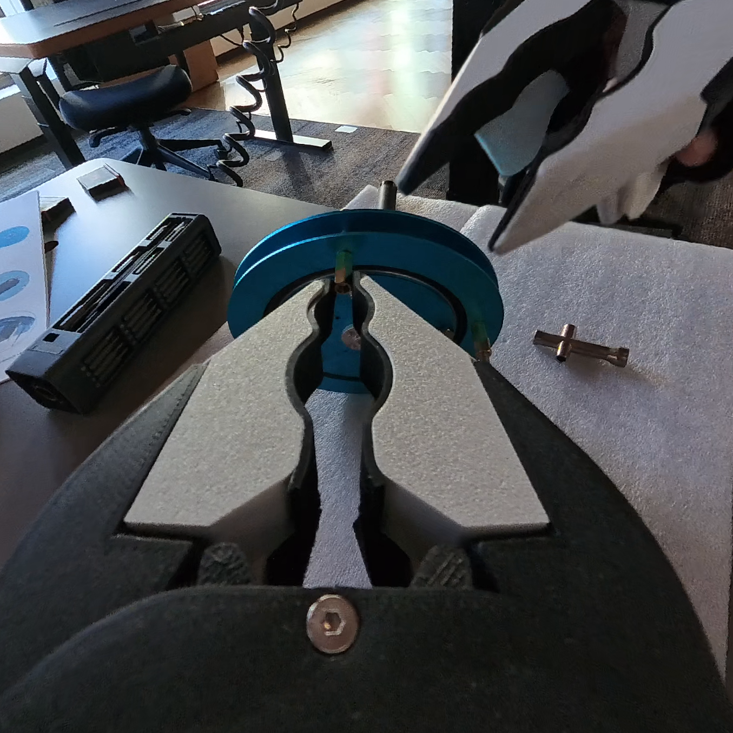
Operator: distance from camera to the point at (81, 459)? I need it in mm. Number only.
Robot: 244
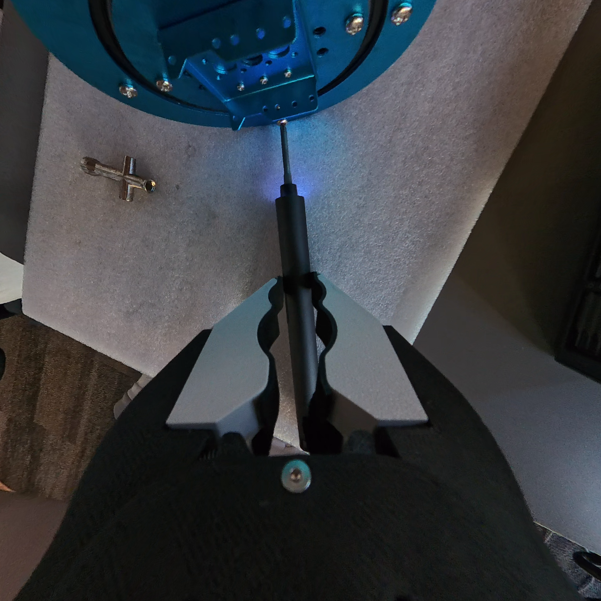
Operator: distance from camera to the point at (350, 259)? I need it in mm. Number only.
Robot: 150
